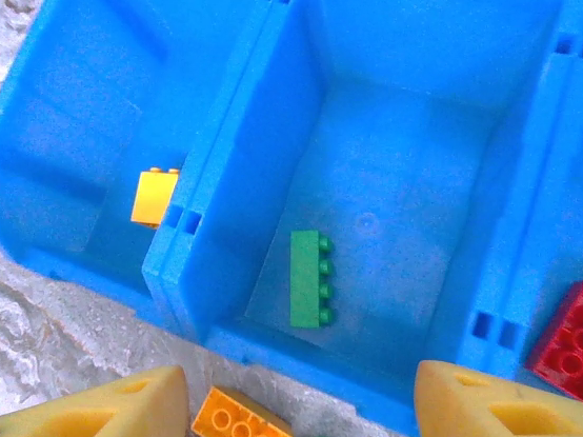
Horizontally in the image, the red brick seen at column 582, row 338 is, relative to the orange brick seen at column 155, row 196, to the right.
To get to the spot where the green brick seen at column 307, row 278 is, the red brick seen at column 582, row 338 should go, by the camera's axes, 16.1 cm left, 3.2 cm up and 2.8 cm forward.
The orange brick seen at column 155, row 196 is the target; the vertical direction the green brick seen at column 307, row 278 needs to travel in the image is up.
